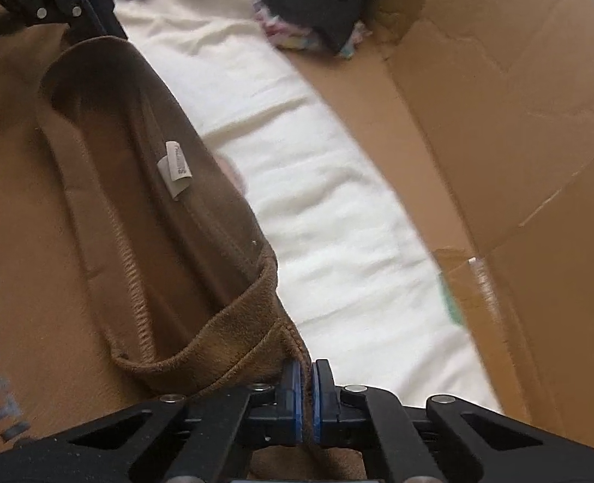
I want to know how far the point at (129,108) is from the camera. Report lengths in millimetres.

196 mm.

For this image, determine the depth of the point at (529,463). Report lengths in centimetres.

5.4 cm.

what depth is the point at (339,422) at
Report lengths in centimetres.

8.9 cm.

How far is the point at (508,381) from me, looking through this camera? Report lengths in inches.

9.6 in.

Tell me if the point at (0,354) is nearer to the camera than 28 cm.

Yes.

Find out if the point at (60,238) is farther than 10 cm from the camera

Yes.

